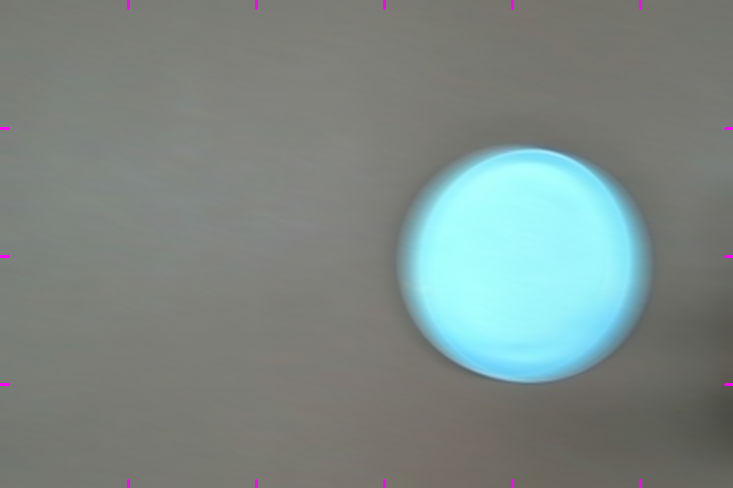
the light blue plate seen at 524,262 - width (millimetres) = 189
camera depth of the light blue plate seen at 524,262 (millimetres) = 613
